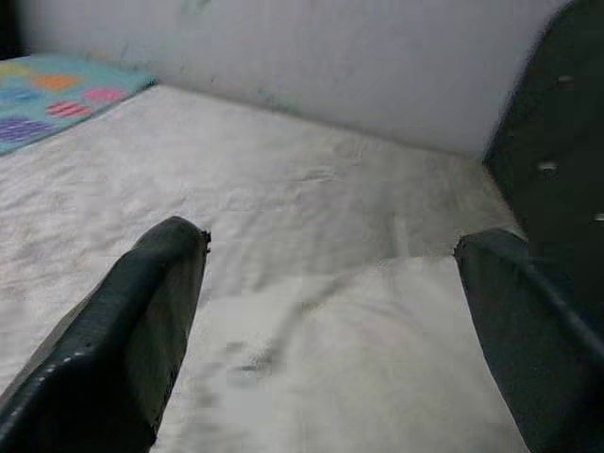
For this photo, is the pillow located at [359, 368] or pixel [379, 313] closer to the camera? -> The pillow located at [359, 368]
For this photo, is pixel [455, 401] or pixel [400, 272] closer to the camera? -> Pixel [455, 401]
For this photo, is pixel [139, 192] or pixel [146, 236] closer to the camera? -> Pixel [146, 236]
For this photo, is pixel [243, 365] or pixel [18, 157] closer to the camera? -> Pixel [243, 365]
